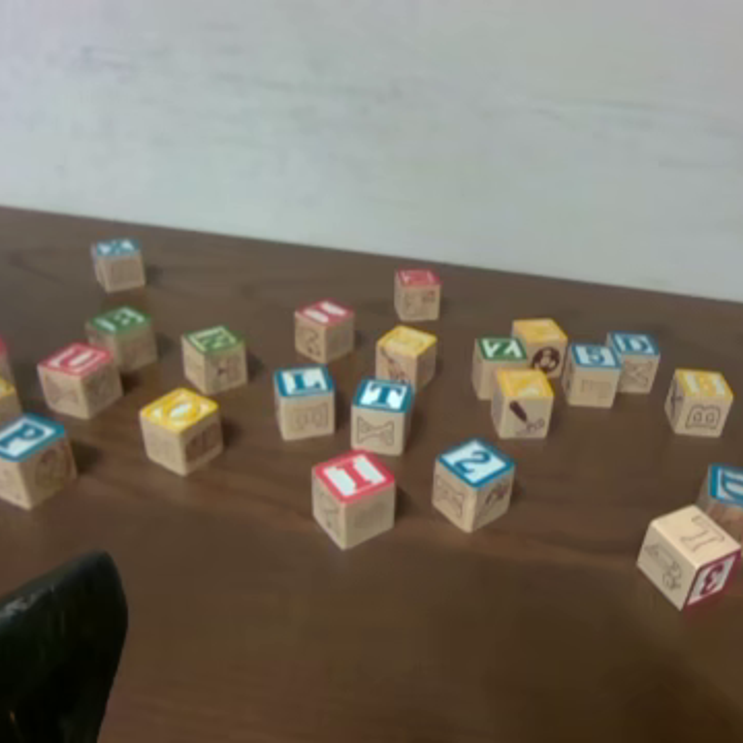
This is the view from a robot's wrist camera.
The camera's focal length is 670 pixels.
L/R of the cube at pixel (x=351, y=477) w.r.t. gripper: left
the cube at pixel (x=351, y=477) offset from fingertips along pointing direction: 19.5 centimeters
